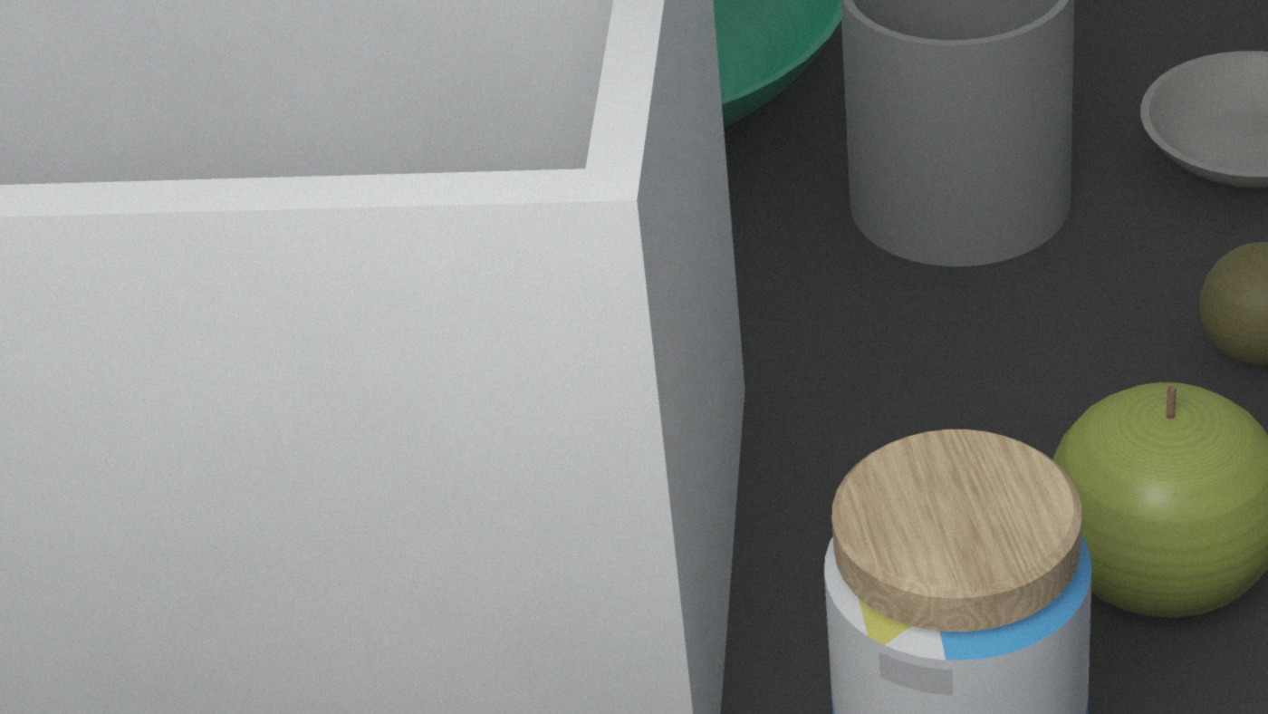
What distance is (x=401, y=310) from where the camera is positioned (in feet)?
1.937

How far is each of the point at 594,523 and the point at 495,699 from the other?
69 millimetres

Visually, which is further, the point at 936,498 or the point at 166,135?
the point at 166,135

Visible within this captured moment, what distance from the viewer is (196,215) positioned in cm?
57.8

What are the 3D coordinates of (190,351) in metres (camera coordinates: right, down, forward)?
(-0.103, -0.001, 0.603)

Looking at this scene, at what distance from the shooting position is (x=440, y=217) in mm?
573

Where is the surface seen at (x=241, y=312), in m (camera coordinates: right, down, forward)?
(-0.090, -0.010, 0.595)

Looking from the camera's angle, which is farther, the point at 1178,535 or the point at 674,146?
the point at 1178,535

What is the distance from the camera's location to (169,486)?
63.1 centimetres

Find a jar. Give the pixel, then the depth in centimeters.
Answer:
(958,581), 61.2 centimeters

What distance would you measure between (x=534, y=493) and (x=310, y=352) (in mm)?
65

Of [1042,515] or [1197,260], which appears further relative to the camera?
[1197,260]

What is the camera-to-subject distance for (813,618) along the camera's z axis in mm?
772

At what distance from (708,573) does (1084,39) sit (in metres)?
0.371

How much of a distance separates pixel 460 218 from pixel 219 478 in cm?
10.2

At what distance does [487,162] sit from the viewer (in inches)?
31.22

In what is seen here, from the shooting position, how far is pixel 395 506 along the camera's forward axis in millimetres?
629

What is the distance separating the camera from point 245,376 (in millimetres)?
607
